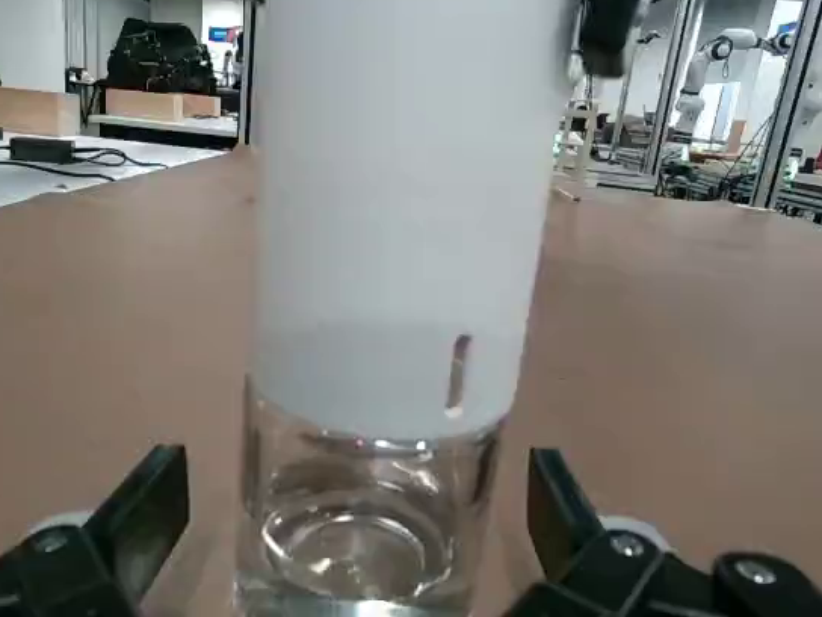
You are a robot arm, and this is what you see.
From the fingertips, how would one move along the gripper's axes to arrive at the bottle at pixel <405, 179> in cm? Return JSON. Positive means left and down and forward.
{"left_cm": -1.1, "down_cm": -7.2, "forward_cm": -4.9}

